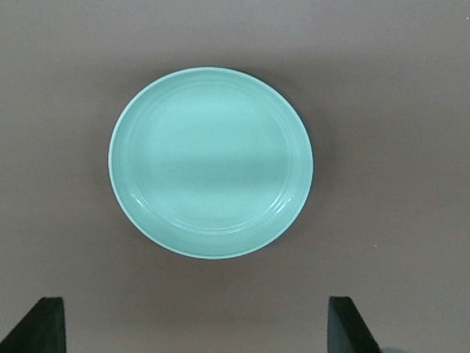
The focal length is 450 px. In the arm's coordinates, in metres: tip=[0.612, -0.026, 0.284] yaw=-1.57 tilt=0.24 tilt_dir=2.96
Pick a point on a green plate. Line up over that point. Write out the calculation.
Green plate: at (212, 162)
Where the gripper would land: (227, 108)
Gap right in the picture ≈ -0.016 m
Gap up in the picture ≈ -0.056 m
Picture right, in the arm's axes = (cos(yaw), sin(yaw)) = (cos(-1.57), sin(-1.57)) = (0.001, -1.000)
Picture up, in the arm's axes = (-sin(yaw), cos(yaw)) = (1.000, 0.001)
Move = gap right × picture right + gap up × picture up = -0.016 × (0.001, -1.000) + (-0.056) × (1.000, 0.001) = (-0.056, 0.016) m
Goal = tip + move = (0.612, -0.026) + (-0.056, 0.016) = (0.556, -0.010) m
Distance to move = √((-0.056)² + 0.016²) = 0.058 m
Lined up to begin with (within 0.02 m)? 0.058 ≥ 0.02, so no
